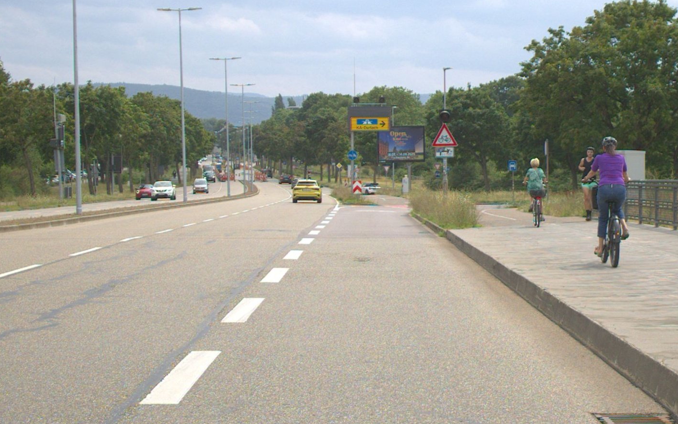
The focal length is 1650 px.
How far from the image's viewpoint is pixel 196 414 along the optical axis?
1051cm

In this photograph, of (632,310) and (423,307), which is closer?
(632,310)

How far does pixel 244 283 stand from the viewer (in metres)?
21.9

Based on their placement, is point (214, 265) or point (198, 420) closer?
point (198, 420)

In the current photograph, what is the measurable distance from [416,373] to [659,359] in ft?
6.37

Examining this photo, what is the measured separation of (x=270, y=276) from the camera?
23.1 meters

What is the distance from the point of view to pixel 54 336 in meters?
14.9

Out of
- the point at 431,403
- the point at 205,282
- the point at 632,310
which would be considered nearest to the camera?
the point at 431,403

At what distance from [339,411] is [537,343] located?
15.0 ft

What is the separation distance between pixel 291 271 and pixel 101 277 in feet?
10.2

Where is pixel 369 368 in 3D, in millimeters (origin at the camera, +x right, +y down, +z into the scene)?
(241, 1218, 12920)

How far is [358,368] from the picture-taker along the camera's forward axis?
12.9 m

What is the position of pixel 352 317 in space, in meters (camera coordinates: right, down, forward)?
(0.14, 1.09, 17.14)

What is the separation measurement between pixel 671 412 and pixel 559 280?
899cm

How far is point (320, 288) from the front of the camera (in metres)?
21.0

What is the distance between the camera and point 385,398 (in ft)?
36.7

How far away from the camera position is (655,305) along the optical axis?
52.7 feet

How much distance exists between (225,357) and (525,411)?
3.54 m

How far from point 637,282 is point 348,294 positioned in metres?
3.52

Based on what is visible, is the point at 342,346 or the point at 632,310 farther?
the point at 632,310

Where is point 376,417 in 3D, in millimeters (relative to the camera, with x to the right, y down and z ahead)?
(233, 1282, 10325)

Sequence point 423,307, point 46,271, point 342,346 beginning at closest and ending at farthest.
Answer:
point 342,346, point 423,307, point 46,271

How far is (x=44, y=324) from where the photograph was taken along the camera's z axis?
15954 millimetres
